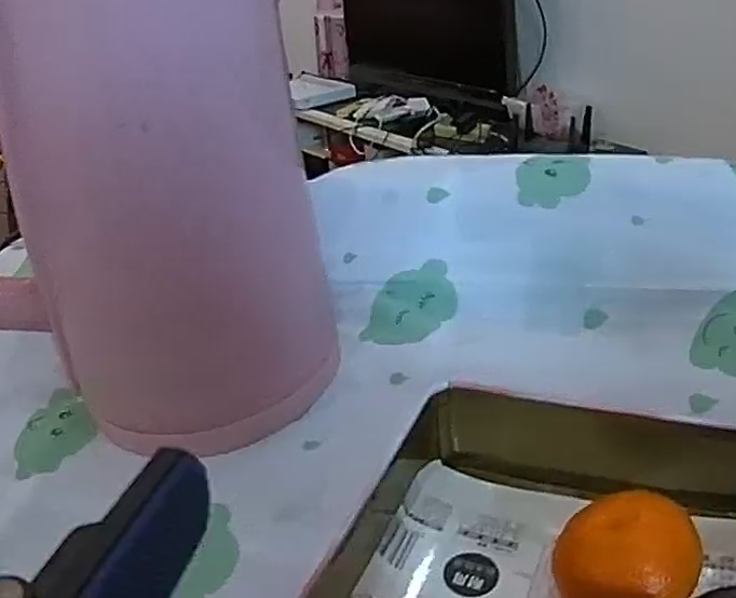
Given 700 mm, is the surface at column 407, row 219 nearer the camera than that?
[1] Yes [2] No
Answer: 1
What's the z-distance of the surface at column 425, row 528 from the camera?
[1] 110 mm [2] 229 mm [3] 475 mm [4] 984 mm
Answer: 2
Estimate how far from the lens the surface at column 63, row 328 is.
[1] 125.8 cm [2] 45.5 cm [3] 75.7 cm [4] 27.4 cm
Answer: 4
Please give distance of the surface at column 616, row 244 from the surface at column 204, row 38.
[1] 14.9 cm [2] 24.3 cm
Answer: 2
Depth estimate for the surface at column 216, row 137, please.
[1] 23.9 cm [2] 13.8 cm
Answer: 1
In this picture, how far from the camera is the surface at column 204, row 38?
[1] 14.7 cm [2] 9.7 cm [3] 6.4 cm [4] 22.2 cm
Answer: 4
